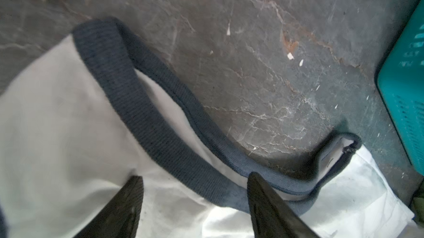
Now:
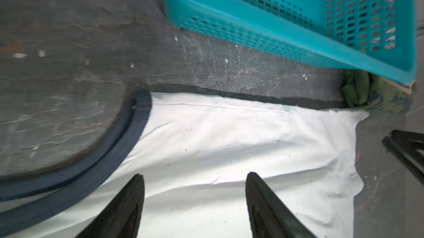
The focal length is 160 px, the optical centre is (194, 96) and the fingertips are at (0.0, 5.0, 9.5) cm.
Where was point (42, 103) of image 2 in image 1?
[278, 109]
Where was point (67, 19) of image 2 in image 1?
[329, 40]
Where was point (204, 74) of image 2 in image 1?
[363, 140]
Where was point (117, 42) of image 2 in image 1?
[340, 80]
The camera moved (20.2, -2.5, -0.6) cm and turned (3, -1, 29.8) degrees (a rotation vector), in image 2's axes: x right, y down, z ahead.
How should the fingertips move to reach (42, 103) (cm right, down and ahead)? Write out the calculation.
Same point in image 1: (278, 109)
Lens distortion: small
With the camera's turn undone = (278, 109) rotated by (-3, 1, -29.8) degrees = (279, 73)
Shift in x = 279 - 42 = 237 px
Pixels from centre = 279 - 194 = 85 px
Depth = (focal length * move right - pixels from centre * move ahead) / shift = (160 * 20.2 - 85 * (-0.6)) / 237 = (3232 - (-51)) / 237 = 3283 / 237 = 13.9 cm
Right of the camera = (x - centre x) * depth / focal length = (42 - 194) * 13.9 / 160 = -13.2 cm
Down from the camera = (y - centre y) * depth / focal length = (103 - 96) * 13.9 / 160 = 0.6 cm
Offset = (right, down, depth) - fingertips = (-13.2, 0.6, 13.9) - (0.0, 5.0, 9.5) = (-13.2, -4.4, 4.4) cm
Would the fingertips close on that exact spot? no
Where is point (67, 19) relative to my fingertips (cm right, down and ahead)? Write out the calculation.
Same point in image 1: (329, 40)
Lens distortion: small
With the camera's turn undone = (329, 40) rotated by (-3, 1, -29.8) degrees = (287, -11)
Shift in x = 287 - 67 = 220 px
Pixels from centre = 287 - 194 = 93 px
Depth = (focal length * move right - pixels from centre * move ahead) / shift = (160 * 20.2 - 93 * (-0.6)) / 220 = (3232 - (-55.8)) / 220 = 3287.8 / 220 = 14.9 cm
Right of the camera ~ -11.9 cm
Down from the camera ~ -6.8 cm
Offset = (right, down, depth) - fingertips = (-11.9, -6.8, 14.9) - (0.0, 5.0, 9.5) = (-11.9, -11.8, 5.4) cm
Would the fingertips close on that exact spot? no
